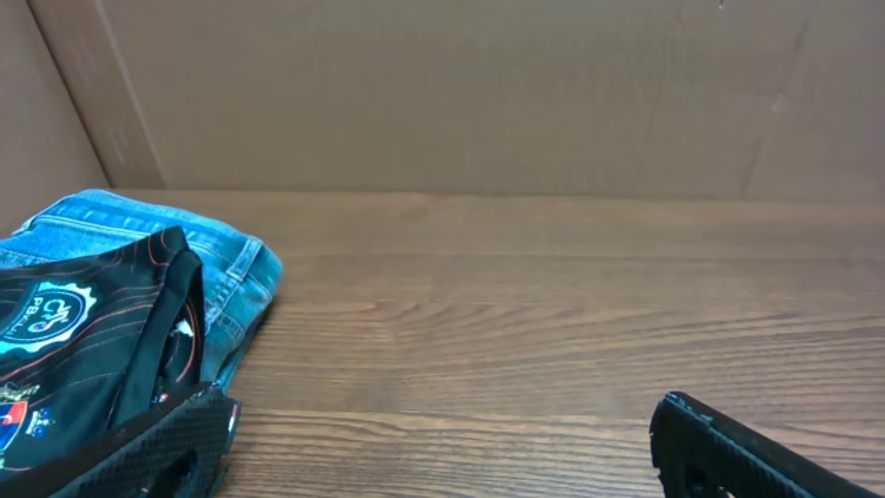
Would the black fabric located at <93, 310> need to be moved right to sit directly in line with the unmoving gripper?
yes
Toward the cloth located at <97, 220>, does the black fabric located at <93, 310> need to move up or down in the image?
up
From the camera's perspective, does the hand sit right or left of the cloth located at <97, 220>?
right
